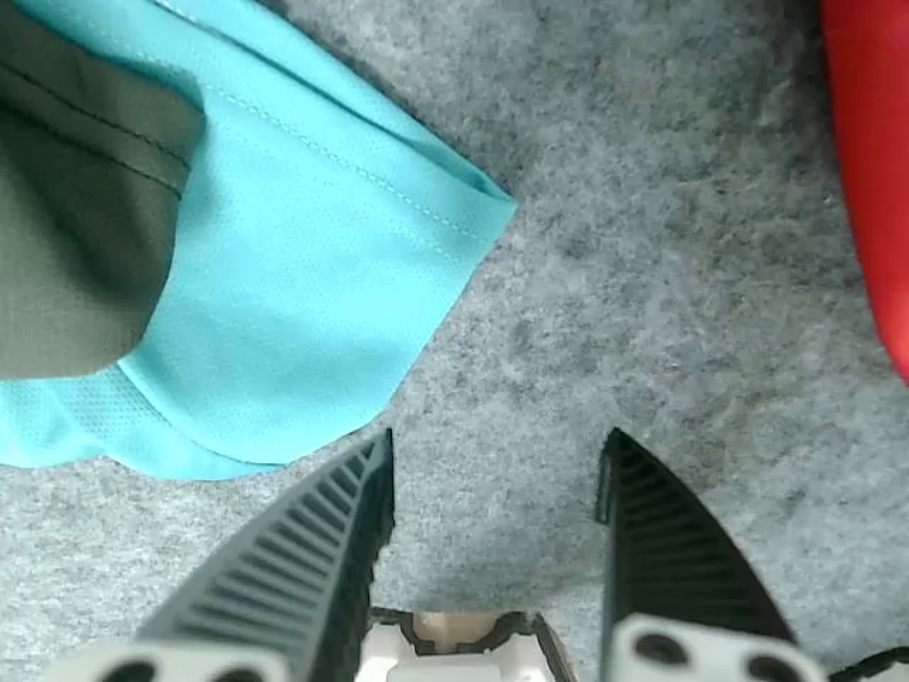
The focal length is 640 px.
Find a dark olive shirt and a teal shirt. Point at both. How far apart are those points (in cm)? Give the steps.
Dark olive shirt: at (71, 213), depth ≈ 12.0 cm
Teal shirt: at (286, 272), depth ≈ 15.5 cm
Gap in the image plane ≈ 3.1 cm
Depth gap = 15.5 − 12.0 = 3.5 cm
Total distance = √(gap in the image plane² + depth gap²) = √(3.1² + 3.5²) = 4.7 cm
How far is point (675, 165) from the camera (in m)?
0.152
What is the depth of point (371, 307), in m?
0.160
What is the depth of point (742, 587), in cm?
8.5
